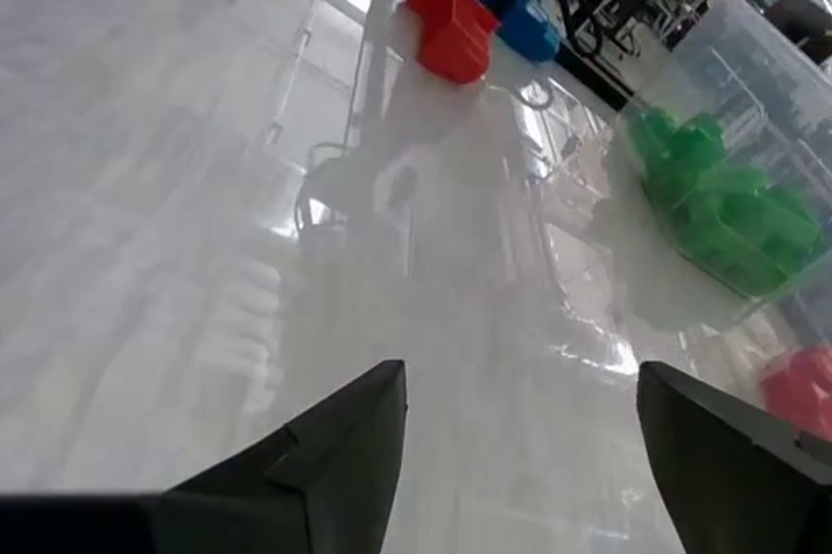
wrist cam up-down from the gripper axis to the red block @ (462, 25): Up 98mm.
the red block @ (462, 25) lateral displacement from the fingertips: Left 16mm.
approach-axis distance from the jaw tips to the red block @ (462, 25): 270mm.
